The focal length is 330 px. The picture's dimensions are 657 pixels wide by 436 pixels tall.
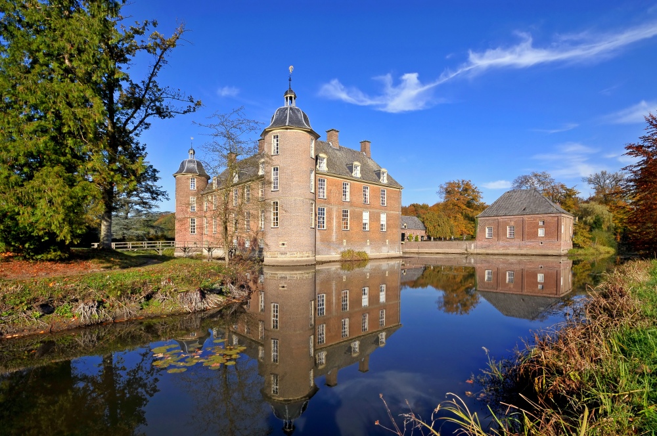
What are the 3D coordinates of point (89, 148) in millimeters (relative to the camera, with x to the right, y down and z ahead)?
(-8259, -2413, 11492)

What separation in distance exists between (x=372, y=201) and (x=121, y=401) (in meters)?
27.6

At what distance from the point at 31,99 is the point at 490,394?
13.8m

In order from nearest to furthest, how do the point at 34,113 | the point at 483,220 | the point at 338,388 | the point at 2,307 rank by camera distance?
the point at 338,388 < the point at 2,307 < the point at 34,113 < the point at 483,220

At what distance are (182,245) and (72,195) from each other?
2316 centimetres

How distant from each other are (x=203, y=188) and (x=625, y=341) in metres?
33.8

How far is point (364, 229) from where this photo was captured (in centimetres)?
3031

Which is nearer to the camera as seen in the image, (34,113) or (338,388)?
(338,388)

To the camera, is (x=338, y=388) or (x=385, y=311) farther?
(x=385, y=311)

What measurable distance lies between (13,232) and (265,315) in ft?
29.8

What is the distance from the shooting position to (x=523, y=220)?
3859 centimetres

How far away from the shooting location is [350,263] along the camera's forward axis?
84.0 ft

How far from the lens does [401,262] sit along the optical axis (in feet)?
92.4

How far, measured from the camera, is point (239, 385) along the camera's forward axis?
5.59 metres

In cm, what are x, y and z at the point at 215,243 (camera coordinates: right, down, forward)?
(-1060, 238, 3136)

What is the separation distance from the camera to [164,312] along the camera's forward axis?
10117 mm

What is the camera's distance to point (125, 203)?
2603cm

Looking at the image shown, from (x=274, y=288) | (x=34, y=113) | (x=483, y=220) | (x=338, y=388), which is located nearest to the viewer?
(x=338, y=388)

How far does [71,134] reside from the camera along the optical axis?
1138 cm

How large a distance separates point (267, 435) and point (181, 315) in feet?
22.8

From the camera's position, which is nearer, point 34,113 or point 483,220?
point 34,113

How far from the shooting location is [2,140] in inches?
377

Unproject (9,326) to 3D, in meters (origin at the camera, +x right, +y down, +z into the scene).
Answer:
(-7.49, 2.55, 7.82)
